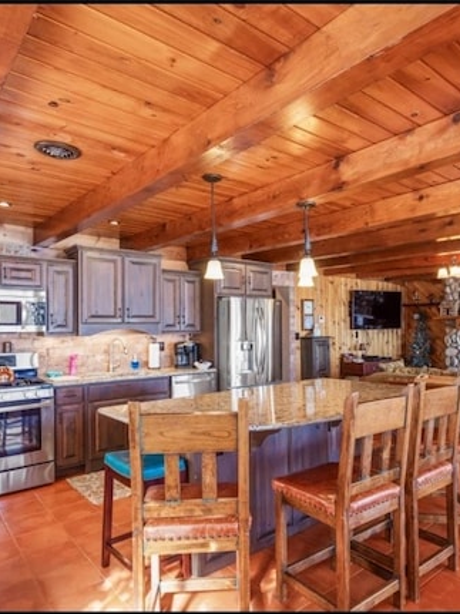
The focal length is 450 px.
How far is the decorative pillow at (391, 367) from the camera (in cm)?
568.8
